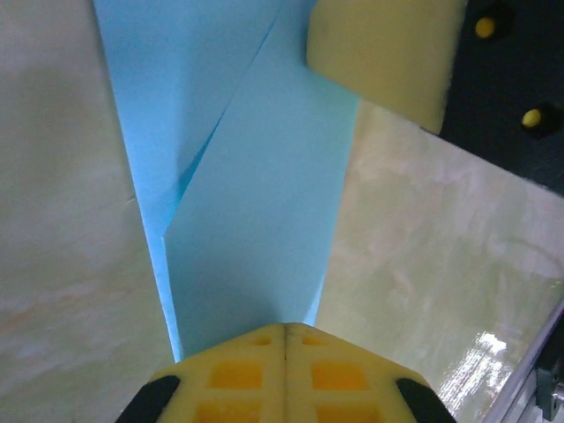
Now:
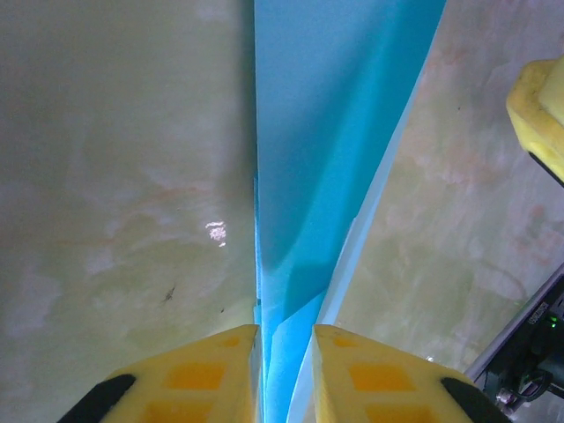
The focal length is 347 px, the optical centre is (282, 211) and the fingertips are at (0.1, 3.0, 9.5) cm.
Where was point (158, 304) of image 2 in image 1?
out of view
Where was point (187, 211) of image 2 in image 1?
[64, 328]
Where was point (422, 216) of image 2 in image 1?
[419, 230]
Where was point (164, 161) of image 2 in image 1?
[5, 276]
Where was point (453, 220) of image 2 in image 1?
[460, 223]
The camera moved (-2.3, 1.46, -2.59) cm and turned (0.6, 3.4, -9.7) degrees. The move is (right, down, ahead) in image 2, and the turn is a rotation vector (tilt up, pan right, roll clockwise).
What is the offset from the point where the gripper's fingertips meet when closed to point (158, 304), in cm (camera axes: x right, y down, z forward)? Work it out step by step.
Match in image 1: out of view, so can't triangulate
Estimated depth ~ 8.8 cm
Right of the camera = (x - centre x) * depth / focal length = (158 - 282) * 8.8 / 347 = -3.1 cm
Down from the camera = (y - centre y) * depth / focal length = (304 - 211) * 8.8 / 347 = 2.4 cm
Offset = (right, down, depth) - fingertips = (-3.1, 2.4, 8.8) - (0.1, 3.0, 9.5) = (-3.2, -0.6, -0.7) cm
If I closed now, would that point be between the fingertips? maybe
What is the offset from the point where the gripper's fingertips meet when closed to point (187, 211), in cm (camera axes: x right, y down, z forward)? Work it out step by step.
Match in image 1: (64, 328)
Lens distortion: small
Corrected for the turn = (64, 328) rotated by (-0.6, -3.4, 9.7) degrees = (15, 295)
Shift in x = 15 - 187 = -172 px
Pixels from centre = 15 - 282 = -267 px
Depth = (focal length * move right - pixels from centre * move ahead) / shift = (347 * (-2.3) - (-267) * (-2.59)) / (-172) = (-798.1 - 691.53) / (-172) = -1489.63 / (-172) = 8.7 cm
Right of the camera = (x - centre x) * depth / focal length = (187 - 282) * 8.7 / 347 = -2.4 cm
Down from the camera = (y - centre y) * depth / focal length = (211 - 211) * 8.7 / 347 = 0.0 cm
Offset = (right, down, depth) - fingertips = (-2.4, 0.0, 8.7) - (0.1, 3.0, 9.5) = (-2.5, -3.0, -0.8) cm
If I closed now, would that point be between the fingertips? no
